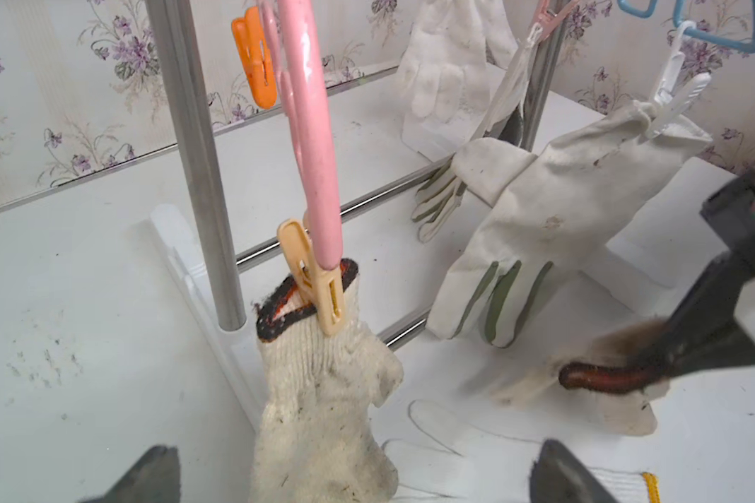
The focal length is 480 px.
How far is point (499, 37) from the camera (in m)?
0.58
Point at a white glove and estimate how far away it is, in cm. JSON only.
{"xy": [462, 18], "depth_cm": 57.0}
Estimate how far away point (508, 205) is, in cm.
38.2
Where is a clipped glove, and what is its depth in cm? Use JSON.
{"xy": [566, 197], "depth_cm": 37.9}
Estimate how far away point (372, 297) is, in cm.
49.2
